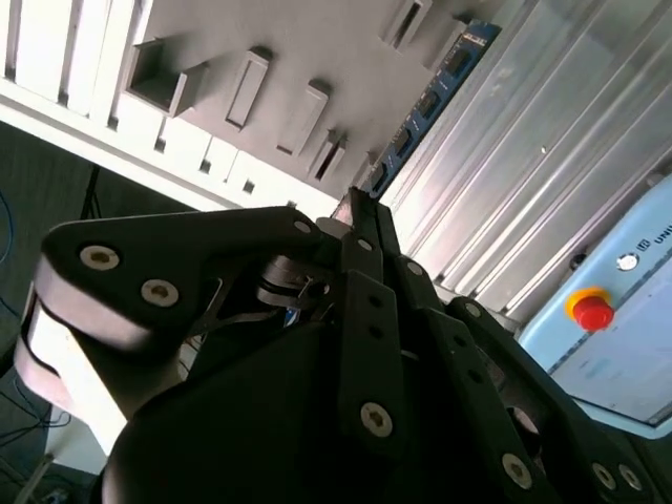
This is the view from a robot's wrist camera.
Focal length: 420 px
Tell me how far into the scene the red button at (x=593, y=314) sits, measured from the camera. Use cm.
34.4 centimeters
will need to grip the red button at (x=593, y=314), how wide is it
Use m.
0.029 meters
